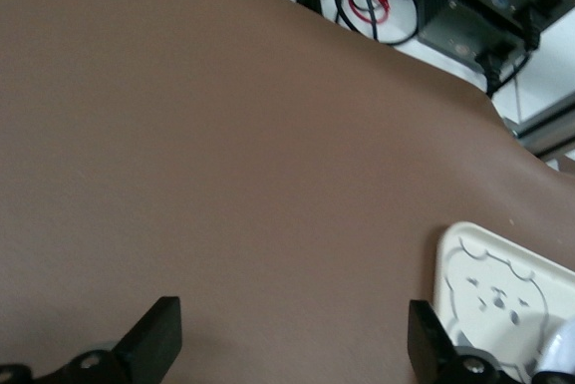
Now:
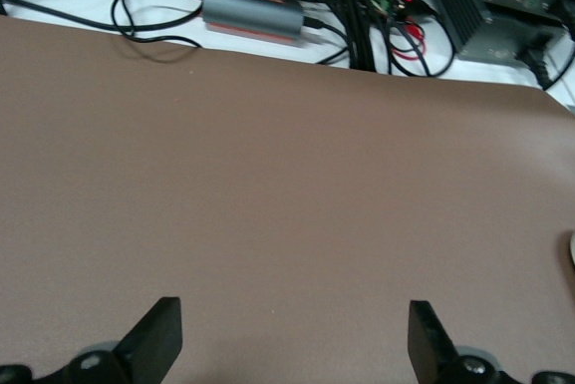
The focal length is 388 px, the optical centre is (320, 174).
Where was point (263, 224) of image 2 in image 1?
[116, 95]
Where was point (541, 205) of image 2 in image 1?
[432, 193]
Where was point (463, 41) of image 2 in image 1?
[426, 21]
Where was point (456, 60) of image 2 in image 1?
[415, 40]
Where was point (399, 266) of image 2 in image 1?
[244, 187]
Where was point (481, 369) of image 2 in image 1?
on the gripper
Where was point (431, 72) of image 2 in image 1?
[381, 38]
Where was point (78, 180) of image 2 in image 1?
out of view
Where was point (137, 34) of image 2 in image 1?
out of view
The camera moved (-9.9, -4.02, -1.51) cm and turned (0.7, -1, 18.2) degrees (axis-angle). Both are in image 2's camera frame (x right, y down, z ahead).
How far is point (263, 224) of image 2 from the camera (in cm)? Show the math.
Same point in image 1: (116, 95)
Lens distortion: small
With the camera's turn undone = (116, 95) rotated by (-0.7, 1, -18.2) degrees = (111, 166)
Shift in x = 111 − 263 = -152 px
Pixels from centre = 111 − 320 = -209 px
Depth = (focal length × move right − pixels from centre × move ahead) / shift = (388 × (-9.9) − (-209) × (-1.51)) / (-152) = (-3841.2 − 315.59) / (-152) = -4156.79 / (-152) = 27.3 cm
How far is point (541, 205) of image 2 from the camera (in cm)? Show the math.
Same point in image 1: (432, 193)
Lens distortion: small
With the camera's turn undone = (432, 193) rotated by (-0.7, 1, -18.2) degrees = (440, 161)
Shift in x = 440 − 541 = -101 px
Pixels from centre = 440 − 320 = 120 px
Depth = (focal length × move right − pixels from centre × move ahead) / shift = (388 × (-9.9) − 120 × (-1.51)) / (-101) = (-3841.2 − (-181.2)) / (-101) = -3660 / (-101) = 36.2 cm
